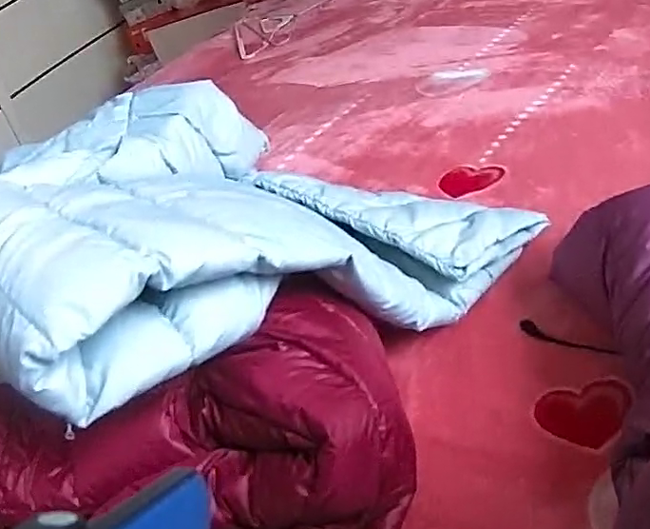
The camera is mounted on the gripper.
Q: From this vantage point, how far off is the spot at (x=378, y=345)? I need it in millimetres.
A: approx. 338 mm
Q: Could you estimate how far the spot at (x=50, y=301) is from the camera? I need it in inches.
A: approx. 9.2 in
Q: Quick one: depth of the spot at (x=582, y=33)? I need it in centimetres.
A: approx. 80.4 cm
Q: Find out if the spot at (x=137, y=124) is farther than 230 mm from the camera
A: yep
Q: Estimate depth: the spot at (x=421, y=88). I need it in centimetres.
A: approx. 80.5 cm
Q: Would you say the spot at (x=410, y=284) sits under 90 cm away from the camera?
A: yep
